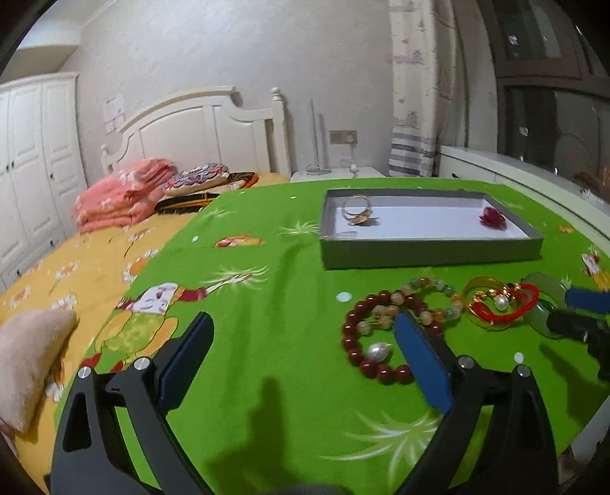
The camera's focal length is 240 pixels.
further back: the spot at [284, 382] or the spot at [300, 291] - The spot at [300, 291].
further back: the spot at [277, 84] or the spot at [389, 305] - The spot at [277, 84].
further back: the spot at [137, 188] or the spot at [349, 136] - The spot at [349, 136].
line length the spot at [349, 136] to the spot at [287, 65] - 24in.
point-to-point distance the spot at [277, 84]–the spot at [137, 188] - 40in.
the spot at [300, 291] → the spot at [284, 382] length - 4in.
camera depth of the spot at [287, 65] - 43in.
